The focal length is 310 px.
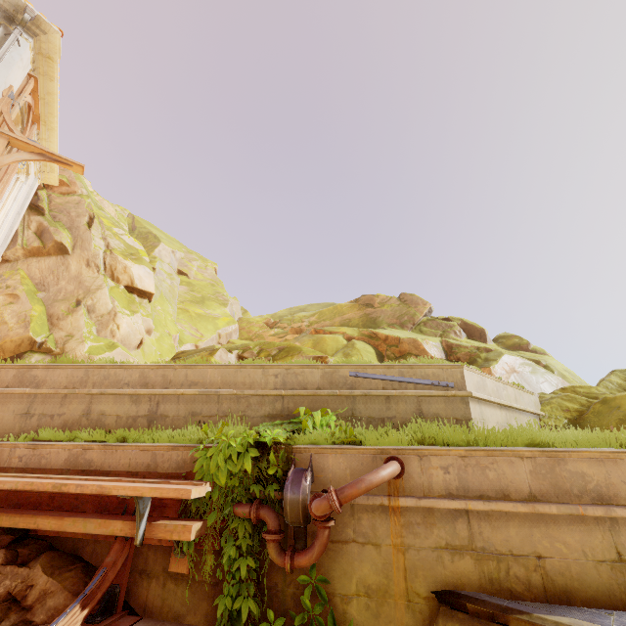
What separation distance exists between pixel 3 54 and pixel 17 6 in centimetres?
160

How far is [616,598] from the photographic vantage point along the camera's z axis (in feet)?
9.82

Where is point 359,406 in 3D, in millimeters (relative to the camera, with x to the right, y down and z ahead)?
(891, 1791, 6000)

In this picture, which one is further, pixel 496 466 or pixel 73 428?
pixel 73 428

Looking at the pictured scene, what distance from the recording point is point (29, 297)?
32.3 ft

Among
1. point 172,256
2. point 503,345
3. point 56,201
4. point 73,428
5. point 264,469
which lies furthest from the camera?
point 172,256

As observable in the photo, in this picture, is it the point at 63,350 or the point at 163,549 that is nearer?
the point at 163,549

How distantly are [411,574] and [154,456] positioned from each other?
12.1 ft

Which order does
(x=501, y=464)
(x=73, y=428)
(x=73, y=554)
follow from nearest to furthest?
(x=501, y=464)
(x=73, y=554)
(x=73, y=428)

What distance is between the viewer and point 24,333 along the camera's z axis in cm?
905

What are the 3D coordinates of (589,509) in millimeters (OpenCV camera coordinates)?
(2836, 2013, 3213)

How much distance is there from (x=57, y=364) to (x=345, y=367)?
610 centimetres

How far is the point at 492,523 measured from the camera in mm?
3422

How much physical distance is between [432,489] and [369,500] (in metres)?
0.75

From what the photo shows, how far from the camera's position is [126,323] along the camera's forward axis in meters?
11.0

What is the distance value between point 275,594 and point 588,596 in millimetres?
3200

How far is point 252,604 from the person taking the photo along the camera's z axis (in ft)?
11.2

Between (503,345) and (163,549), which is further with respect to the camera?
(503,345)

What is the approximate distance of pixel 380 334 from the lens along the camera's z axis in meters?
14.6

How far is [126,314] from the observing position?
1108 centimetres

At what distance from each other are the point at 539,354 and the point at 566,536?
16.1 m

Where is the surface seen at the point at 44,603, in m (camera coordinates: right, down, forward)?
(-3.19, 3.45, 3.71)

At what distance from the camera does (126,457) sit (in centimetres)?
470
